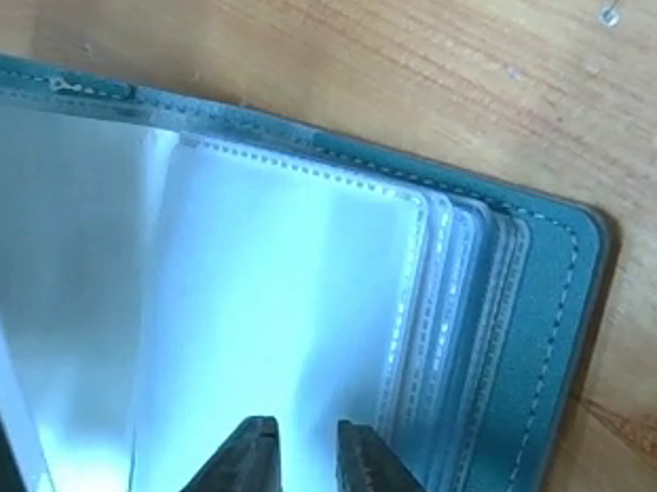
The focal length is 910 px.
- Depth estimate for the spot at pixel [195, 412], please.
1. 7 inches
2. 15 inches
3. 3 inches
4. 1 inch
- 1
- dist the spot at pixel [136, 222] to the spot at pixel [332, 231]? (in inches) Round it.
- 2 inches
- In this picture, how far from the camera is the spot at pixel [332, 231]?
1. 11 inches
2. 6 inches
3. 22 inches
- 2
